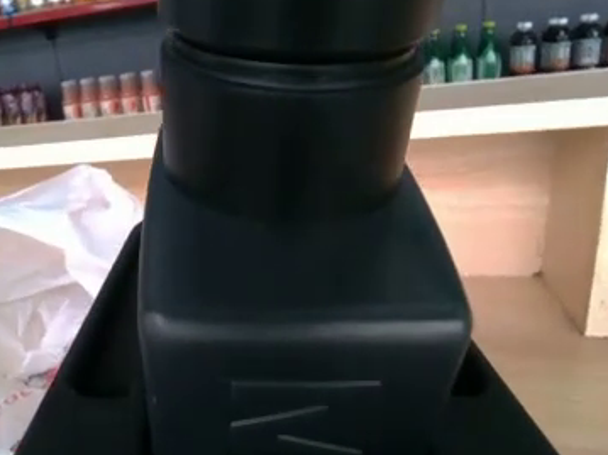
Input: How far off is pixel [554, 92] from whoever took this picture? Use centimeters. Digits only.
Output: 41.4
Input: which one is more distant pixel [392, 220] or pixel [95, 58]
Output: pixel [95, 58]
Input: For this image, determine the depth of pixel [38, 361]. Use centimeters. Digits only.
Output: 43.7
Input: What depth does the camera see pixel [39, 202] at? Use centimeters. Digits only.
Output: 36.7
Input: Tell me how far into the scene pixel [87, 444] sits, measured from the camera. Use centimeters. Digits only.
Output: 6.6
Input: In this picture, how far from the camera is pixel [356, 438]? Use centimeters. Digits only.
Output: 6.7
